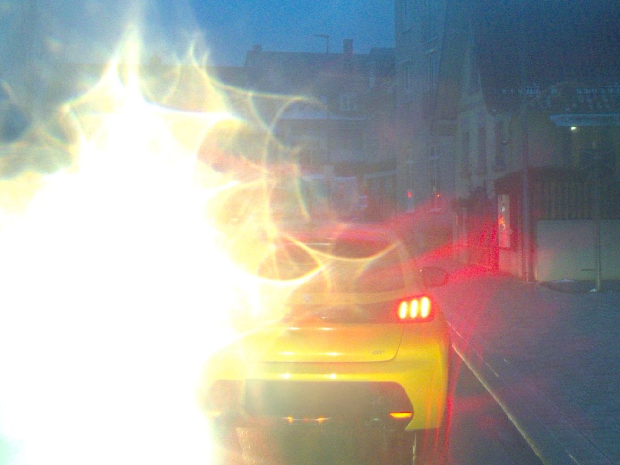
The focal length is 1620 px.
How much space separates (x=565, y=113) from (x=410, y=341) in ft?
111

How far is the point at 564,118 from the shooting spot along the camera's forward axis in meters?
42.1

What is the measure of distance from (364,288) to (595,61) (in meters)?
35.2

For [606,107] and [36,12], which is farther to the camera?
[606,107]

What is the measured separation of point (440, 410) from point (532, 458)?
126cm

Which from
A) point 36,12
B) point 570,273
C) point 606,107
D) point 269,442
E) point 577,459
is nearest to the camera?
point 269,442

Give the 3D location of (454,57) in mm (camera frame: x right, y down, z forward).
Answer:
(4320, -5171, 48271)

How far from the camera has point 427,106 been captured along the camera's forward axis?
60.9 meters

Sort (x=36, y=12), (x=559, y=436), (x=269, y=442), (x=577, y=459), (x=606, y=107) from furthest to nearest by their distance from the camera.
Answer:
(x=606, y=107) > (x=36, y=12) > (x=559, y=436) > (x=577, y=459) > (x=269, y=442)

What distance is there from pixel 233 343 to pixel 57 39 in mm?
29279

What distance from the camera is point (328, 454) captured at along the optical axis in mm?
8728

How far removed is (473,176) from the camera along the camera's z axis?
48.5 m

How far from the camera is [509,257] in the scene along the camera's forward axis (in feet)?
117

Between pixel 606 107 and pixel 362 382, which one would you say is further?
pixel 606 107

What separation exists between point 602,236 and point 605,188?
3.03 ft

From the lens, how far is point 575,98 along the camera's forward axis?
1656 inches

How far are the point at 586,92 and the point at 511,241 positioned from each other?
829 centimetres

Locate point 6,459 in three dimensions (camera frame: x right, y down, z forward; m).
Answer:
(-1.79, 1.33, 9.60)

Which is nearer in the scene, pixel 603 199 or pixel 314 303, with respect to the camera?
pixel 314 303

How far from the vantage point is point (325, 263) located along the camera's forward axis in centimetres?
900

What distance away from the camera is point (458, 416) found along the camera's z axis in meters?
8.91

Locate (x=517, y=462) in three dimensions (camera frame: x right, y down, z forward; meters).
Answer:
(1.20, 1.33, 9.38)

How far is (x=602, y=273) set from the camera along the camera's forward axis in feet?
100
